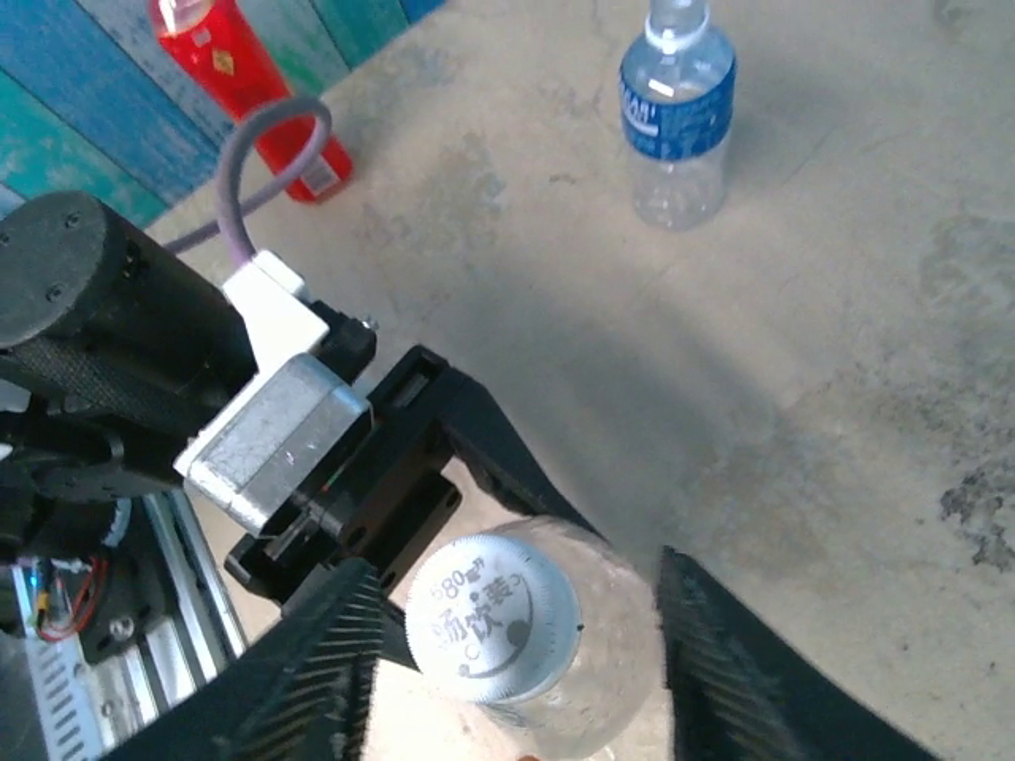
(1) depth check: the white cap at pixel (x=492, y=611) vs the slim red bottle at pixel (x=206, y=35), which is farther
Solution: The slim red bottle
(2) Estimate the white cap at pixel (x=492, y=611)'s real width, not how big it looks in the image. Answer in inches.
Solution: About 1.3in
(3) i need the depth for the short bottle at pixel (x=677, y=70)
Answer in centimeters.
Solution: About 32.5cm
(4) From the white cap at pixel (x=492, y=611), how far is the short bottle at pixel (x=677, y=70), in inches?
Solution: About 12.2in
